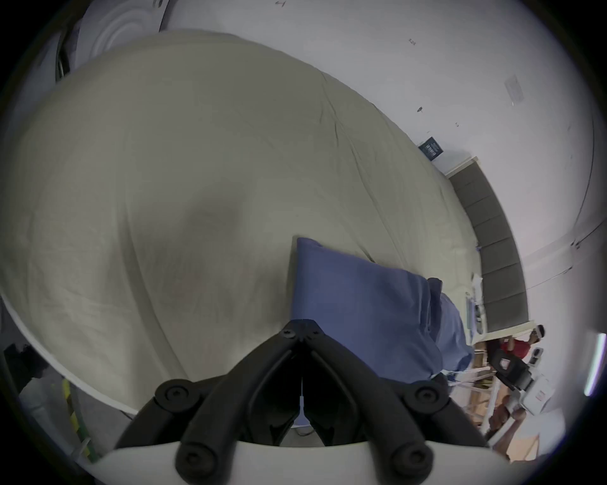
(1) What is the true 3D distance from the spot at pixel (326, 105) to the spot at pixel (418, 109), in metres?
Solution: about 0.913 metres
(2) Judging by depth only, is the spot at pixel (184, 164) nearer to the viewer than the spot at pixel (450, 154)?
Solution: yes
(3) How far into the scene is the spot at pixel (371, 179), counting from the camera, in metres?
Solution: about 0.272 metres
(4) So is the spot at pixel (411, 230) further from the camera than 0.7 metres, would you say?
Solution: no
(5) the depth at the spot at pixel (280, 157), in metres?
Solution: about 0.183 metres
(6) camera to the spot at pixel (418, 109) distance pls
I need it in metres.
Solution: about 0.727 metres
(7) I'd like the distance from the camera to the spot at pixel (326, 105). I need it in metres.
Solution: about 0.308 metres
